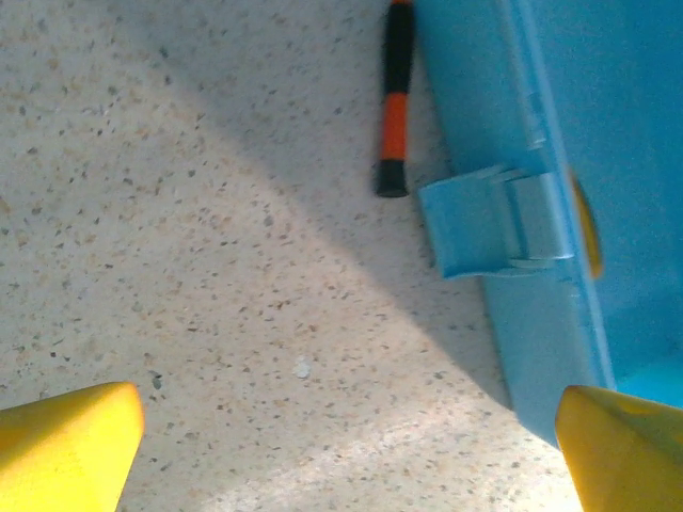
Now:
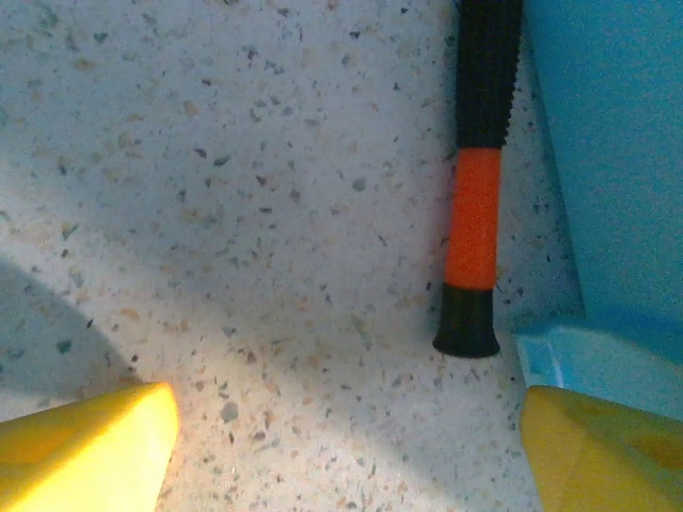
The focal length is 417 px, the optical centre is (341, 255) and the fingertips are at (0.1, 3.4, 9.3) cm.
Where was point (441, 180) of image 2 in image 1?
[379, 112]
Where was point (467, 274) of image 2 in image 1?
[392, 152]
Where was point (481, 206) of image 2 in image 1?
[399, 119]
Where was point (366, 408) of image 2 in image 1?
[340, 230]
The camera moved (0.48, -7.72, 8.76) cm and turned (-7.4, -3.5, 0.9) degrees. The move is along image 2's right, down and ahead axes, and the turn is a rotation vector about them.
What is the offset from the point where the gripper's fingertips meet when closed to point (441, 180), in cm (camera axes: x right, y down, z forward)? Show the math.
Match in image 1: (379, 112)
Lens distortion: small
Without the rotation = (379, 112) rotated by (7.4, 3.5, -0.9) degrees = (405, 46)
Shift in y = 46 - 180 = -134 px
Pixels from centre = 46 - 255 = -209 px
Depth = (focal length * move down - pixels from centre * move ahead) / shift = (417 * (-7.72) - (-209) * 8.76) / (-134) = (-3219.24 - (-1830.84)) / (-134) = -1388.4 / (-134) = 10.4 cm
Right of the camera = (x - centre x) * depth / focal length = (441 - 341) * 10.4 / 417 = 2.5 cm
Down from the camera = (y - centre y) * depth / focal length = (180 - 255) * 10.4 / 417 = -1.9 cm
From the fingertips = (right, down, depth) - fingertips = (2.5, -1.9, 10.4) - (0.1, 3.4, 9.3) = (2.4, -5.3, 1.1) cm
Would the fingertips close on that exact spot? no
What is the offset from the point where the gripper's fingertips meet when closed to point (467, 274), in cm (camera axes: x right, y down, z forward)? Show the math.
Match in image 1: (392, 152)
Lens distortion: small
Without the rotation = (392, 152) rotated by (7.4, 3.5, -0.9) degrees = (419, 90)
Shift in y = 90 - 274 = -184 px
Pixels from centre = 90 - 255 = -165 px
Depth = (focal length * move down - pixels from centre * move ahead) / shift = (417 * (-7.72) - (-165) * 8.76) / (-184) = (-3219.24 - (-1445.4)) / (-184) = -1773.84 / (-184) = 9.6 cm
Right of the camera = (x - centre x) * depth / focal length = (467 - 341) * 9.6 / 417 = 2.9 cm
Down from the camera = (y - centre y) * depth / focal length = (274 - 255) * 9.6 / 417 = 0.4 cm
From the fingertips = (right, down, depth) - fingertips = (2.9, 0.4, 9.6) - (0.1, 3.4, 9.3) = (2.8, -3.0, 0.3) cm
Would the fingertips close on that exact spot? no
